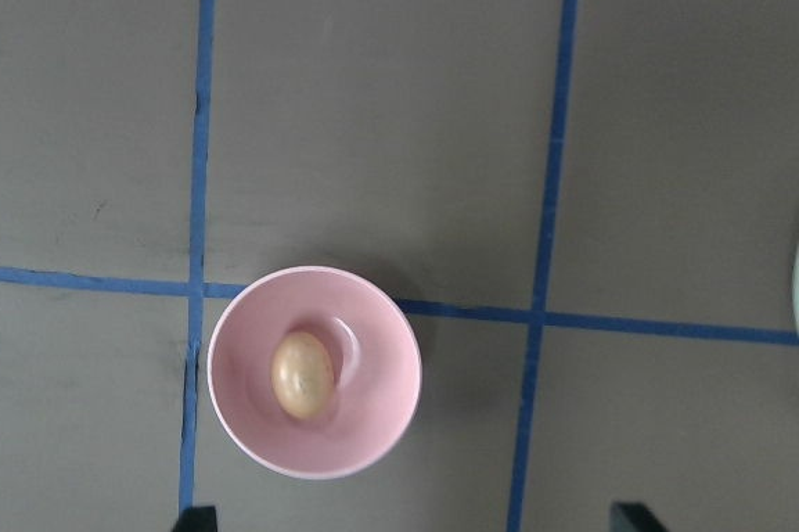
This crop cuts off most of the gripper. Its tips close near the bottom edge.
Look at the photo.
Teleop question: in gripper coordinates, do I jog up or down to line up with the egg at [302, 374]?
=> The gripper should go down.
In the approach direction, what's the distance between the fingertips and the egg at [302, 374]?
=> 287 mm in the pointing direction.
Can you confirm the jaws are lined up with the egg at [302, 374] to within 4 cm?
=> no
